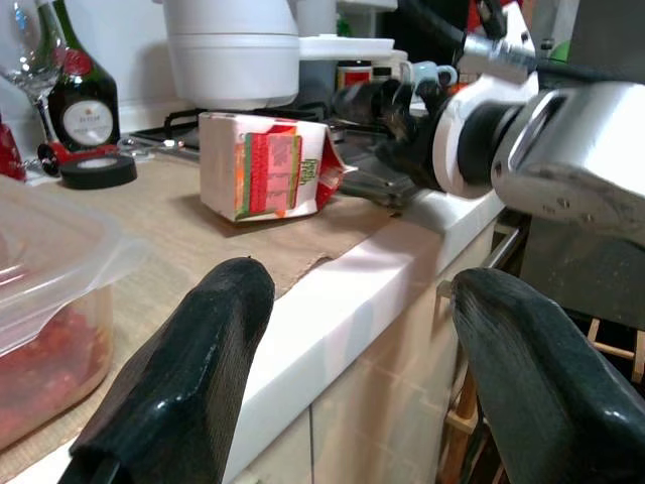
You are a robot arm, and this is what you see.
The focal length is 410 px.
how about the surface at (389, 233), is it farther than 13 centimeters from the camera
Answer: Yes
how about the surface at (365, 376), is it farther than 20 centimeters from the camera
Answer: Yes
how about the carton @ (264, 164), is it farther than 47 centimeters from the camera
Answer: No
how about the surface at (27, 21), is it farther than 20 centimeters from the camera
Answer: Yes
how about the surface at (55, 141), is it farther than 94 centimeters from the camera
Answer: No
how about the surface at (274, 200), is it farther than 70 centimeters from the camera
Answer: No
